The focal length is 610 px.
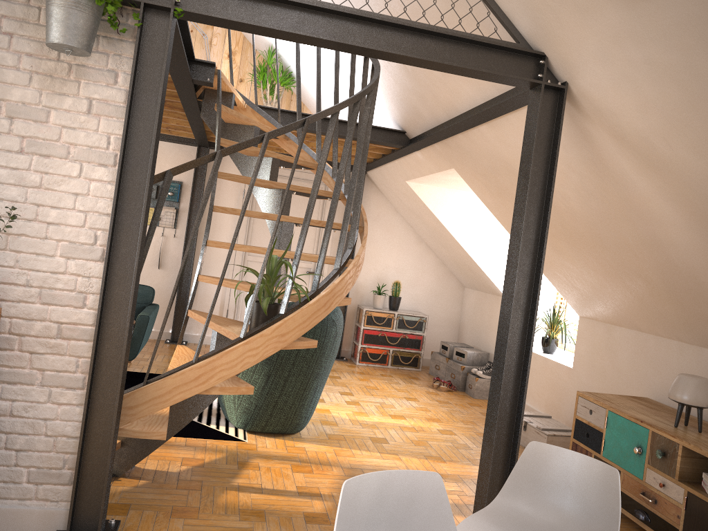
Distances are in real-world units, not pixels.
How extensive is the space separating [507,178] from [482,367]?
2920 mm

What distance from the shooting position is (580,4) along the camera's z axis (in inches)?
102

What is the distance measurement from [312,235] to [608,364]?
12.8 ft

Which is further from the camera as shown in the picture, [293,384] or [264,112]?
[264,112]

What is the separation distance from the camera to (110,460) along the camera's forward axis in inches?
105

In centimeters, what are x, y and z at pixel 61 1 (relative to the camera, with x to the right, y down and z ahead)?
(-115, -94, 242)

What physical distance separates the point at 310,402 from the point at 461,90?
243 cm

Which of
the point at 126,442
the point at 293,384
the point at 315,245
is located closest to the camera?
the point at 126,442

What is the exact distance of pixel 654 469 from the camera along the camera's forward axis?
347 cm

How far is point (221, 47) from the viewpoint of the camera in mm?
7374

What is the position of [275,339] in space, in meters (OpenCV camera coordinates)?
(-0.40, 0.51, 3.12)

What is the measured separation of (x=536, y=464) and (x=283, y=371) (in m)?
2.49

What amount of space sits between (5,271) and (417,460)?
291 cm

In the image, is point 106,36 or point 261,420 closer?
point 106,36

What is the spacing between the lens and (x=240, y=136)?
4558mm

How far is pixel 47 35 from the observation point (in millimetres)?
2457

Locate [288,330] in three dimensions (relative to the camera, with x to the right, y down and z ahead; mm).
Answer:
(-339, 473, 3174)

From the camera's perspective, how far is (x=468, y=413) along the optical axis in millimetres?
5825

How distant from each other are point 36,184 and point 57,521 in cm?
148

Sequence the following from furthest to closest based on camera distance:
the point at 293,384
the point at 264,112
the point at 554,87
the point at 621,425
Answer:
1. the point at 264,112
2. the point at 293,384
3. the point at 621,425
4. the point at 554,87

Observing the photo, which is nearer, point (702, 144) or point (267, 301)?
point (702, 144)

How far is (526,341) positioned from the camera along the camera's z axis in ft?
10.1

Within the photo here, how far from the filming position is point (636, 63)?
258 centimetres
